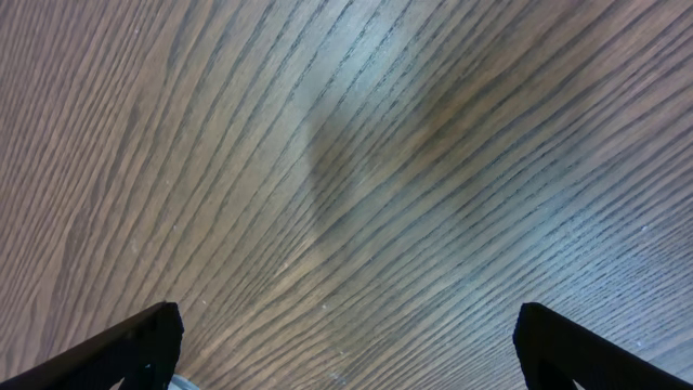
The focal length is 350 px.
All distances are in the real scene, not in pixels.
Now find how far the spot at 394,324 is from the spot at 391,126. Use a full sentence.
Answer: The direct distance between the spot at 391,126 and the spot at 394,324 works out to 11.4 centimetres.
Would you say the spot at 394,324 lies more than 40 centimetres from where the camera is? Return a boolean.
Answer: False
Compute the depth of the spot at 191,67 in camera coordinates. Use a full sentence.
Answer: From where the picture was taken, the spot at 191,67 is about 17.5 centimetres away.
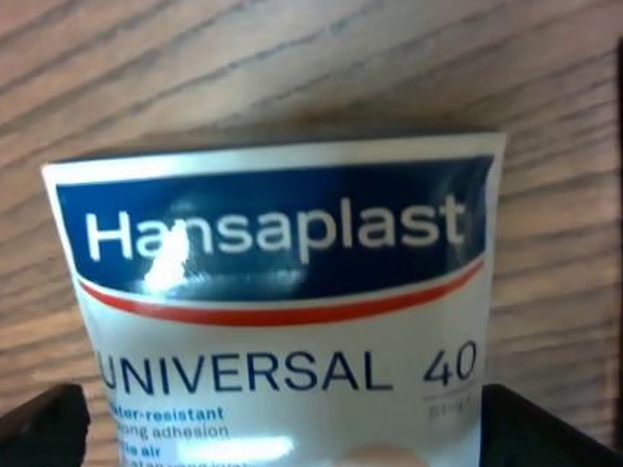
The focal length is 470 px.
Now find how far the spot at 502,344 is from the spot at 0,69. Use a full sentence.
Answer: The direct distance between the spot at 0,69 and the spot at 502,344 works out to 14.6 centimetres.
Would you say the spot at 506,6 lies more than 20 centimetres from where the camera is? Return a boolean.
Answer: False
Compute the depth of the spot at 502,344 in camera coordinates. Use a full sentence.
Answer: From where the picture was taken, the spot at 502,344 is about 12.4 centimetres away.
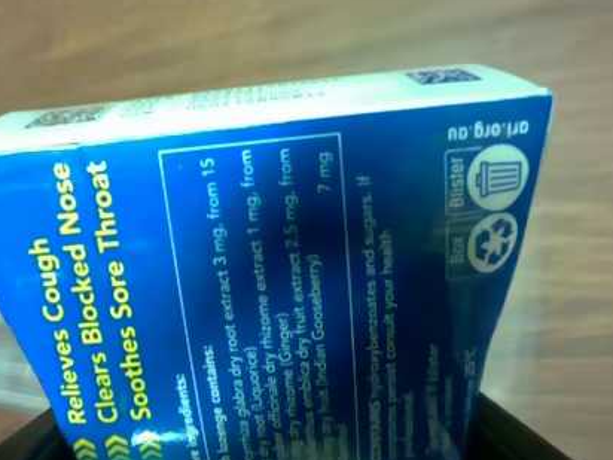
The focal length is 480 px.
Now find how far the spot at 586,75 is from the spot at 581,81. Use a full sentence.
Answer: The direct distance between the spot at 581,81 and the spot at 586,75 works out to 0.4 centimetres.
Would you say the spot at 375,40 lies more than 50 centimetres from where the camera is? Return a boolean.
Answer: False
Compute the depth of the spot at 581,81 in camera coordinates. Use a full sentence.
Answer: From where the picture was taken, the spot at 581,81 is about 28.4 centimetres away.
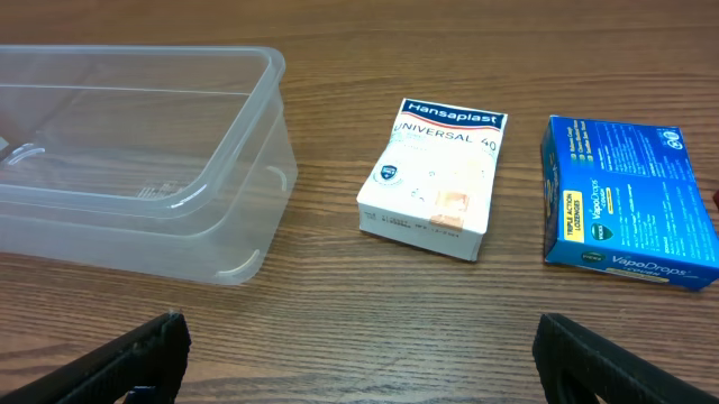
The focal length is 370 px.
Now find how far the spot at 411,222 is from the spot at 64,21. Use a full sentence.
Answer: The direct distance between the spot at 64,21 and the spot at 411,222 works out to 66.0 centimetres.
Would you say the spot at 490,360 lies more than 40 centimetres from where the camera is? Return a boolean.
Answer: False
Compute the depth of the spot at 562,64 in camera coordinates. Use a full sentence.
Answer: From where the picture was taken, the spot at 562,64 is about 35.4 centimetres away.
